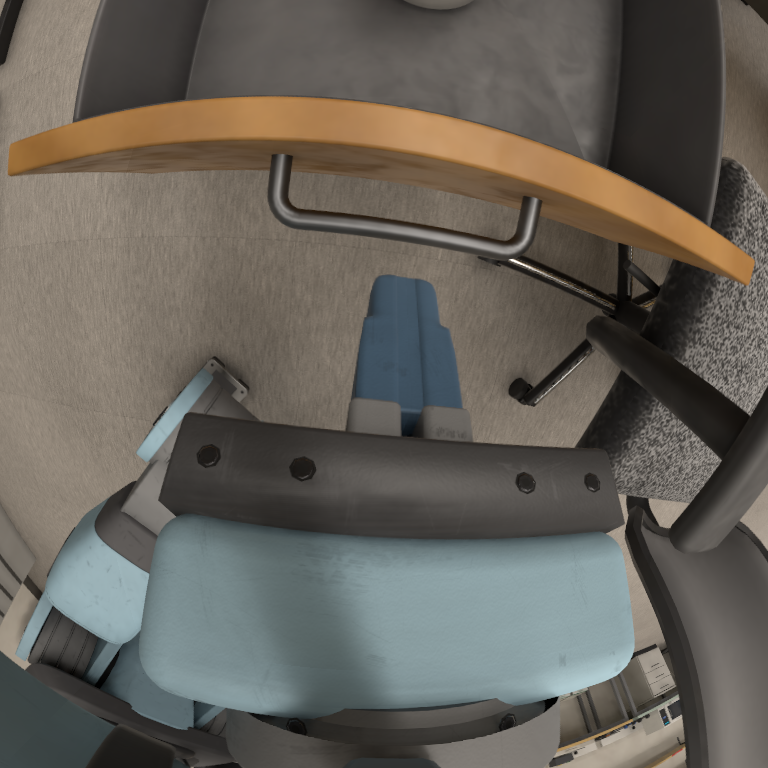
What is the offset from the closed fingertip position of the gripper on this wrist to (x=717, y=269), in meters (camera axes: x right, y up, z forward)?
(0.175, 0.038, 0.002)

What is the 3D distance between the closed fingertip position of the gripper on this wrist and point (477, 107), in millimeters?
195

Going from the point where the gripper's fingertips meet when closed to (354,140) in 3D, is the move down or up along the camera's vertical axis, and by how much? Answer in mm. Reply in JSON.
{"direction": "up", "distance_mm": 57}

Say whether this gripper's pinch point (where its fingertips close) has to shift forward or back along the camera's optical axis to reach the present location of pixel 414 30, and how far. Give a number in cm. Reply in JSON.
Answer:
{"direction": "forward", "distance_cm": 4.0}

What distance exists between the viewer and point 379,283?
109 millimetres

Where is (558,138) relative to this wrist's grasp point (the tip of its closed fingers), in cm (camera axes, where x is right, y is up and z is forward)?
(12.7, 16.1, 8.0)

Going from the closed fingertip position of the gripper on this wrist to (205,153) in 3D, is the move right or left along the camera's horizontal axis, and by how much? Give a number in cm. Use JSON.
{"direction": "left", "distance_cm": 8.4}

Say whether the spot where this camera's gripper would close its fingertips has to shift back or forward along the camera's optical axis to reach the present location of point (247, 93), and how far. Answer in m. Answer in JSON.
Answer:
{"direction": "forward", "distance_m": 0.057}

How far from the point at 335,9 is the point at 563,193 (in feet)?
0.726

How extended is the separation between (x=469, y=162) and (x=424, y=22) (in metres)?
0.188

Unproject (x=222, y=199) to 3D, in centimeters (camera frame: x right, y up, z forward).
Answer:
(-33.3, 38.1, 63.8)

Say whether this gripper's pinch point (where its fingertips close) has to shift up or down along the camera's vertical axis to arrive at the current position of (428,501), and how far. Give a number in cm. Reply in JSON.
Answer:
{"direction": "down", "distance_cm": 4.4}

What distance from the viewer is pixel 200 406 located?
34.2 centimetres

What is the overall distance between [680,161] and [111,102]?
12.95 inches

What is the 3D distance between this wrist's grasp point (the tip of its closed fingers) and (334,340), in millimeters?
686

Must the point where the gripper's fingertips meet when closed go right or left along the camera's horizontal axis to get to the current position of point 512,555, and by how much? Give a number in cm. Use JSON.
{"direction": "right", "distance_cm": 1.9}

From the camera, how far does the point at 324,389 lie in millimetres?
859

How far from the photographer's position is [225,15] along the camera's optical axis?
0.150 metres

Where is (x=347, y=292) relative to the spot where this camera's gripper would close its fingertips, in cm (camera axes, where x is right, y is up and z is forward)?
(-8.1, 17.0, 62.3)

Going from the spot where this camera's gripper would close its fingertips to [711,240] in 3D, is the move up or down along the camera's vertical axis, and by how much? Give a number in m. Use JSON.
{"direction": "up", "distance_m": 0.047}
